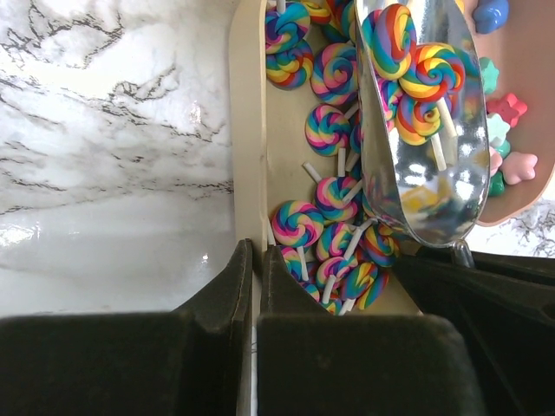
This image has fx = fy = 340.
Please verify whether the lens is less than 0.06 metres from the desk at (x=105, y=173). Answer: No
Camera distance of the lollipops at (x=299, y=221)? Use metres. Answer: 0.168 metres.
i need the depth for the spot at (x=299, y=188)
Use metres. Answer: Around 0.180 metres.
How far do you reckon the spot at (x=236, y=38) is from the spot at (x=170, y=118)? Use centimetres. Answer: Approximately 4.5 centimetres.
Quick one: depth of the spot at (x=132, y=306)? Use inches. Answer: Around 6.3 inches.
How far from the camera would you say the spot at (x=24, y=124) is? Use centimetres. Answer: It's about 12.8 centimetres away.
